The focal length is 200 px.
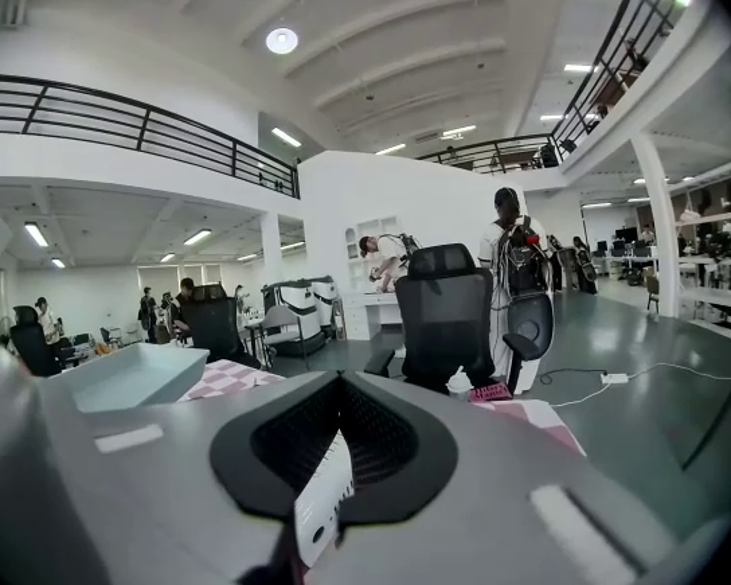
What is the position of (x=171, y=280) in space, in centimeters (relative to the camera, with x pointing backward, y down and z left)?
(-512.3, -30.1, 658.0)

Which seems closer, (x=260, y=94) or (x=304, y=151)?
(x=260, y=94)

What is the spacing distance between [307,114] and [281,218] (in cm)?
381.3

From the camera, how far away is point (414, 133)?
6.569m

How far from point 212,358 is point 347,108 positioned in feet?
24.922

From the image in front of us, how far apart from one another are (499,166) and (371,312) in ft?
15.582

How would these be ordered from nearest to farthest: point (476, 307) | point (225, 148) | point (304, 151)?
1. point (476, 307)
2. point (225, 148)
3. point (304, 151)

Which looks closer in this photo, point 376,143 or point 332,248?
point 332,248

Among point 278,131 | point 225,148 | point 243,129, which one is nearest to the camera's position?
point 225,148

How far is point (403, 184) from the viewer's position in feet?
10.449

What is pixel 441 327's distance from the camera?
106.5cm

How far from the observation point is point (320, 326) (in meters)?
3.284

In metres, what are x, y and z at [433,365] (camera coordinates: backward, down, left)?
(-1.076, 0.398, -0.375)

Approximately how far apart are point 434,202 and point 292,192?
3196 millimetres

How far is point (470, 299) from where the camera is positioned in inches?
39.63

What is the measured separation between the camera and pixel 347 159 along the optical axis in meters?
3.495

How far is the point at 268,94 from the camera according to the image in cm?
323.4

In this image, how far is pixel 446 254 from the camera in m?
1.046

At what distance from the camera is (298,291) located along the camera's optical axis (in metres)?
2.792

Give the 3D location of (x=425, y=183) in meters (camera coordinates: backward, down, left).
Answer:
(-3.067, -1.788, -1.028)

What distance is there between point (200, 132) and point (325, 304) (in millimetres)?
3658

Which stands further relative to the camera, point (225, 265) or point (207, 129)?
point (225, 265)

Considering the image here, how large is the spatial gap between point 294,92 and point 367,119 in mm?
2674
